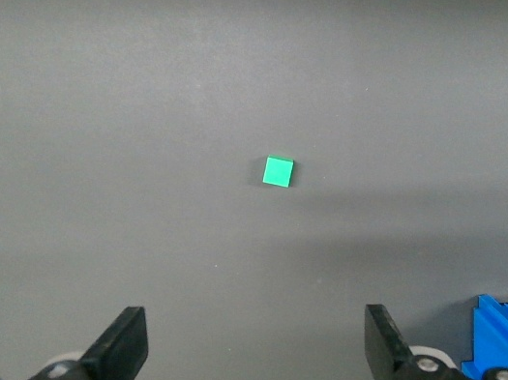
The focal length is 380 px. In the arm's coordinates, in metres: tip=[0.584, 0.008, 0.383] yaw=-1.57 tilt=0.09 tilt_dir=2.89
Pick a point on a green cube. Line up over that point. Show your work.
Green cube: at (279, 169)
Where the gripper would land: (279, 186)
Gap right in the picture ~ 0.001 m
Gap up in the picture ~ 0.026 m
Picture right, in the arm's axes = (cos(yaw), sin(yaw)) = (cos(-1.57), sin(-1.57)) = (0.001, -1.000)
Picture up, in the arm's axes = (-sin(yaw), cos(yaw)) = (1.000, 0.001)
Move = gap right * picture right + gap up * picture up = 0.001 * (0.001, -1.000) + 0.026 * (1.000, 0.001) = (0.026, -0.001) m
Target = tip + move = (0.584, 0.008) + (0.026, -0.001) = (0.610, 0.007) m
Distance to move = sqrt(0.026**2 + (-0.001)**2) = 0.026 m
Lined up to begin with (within 0.02 m)? 0.026 >= 0.02, so no
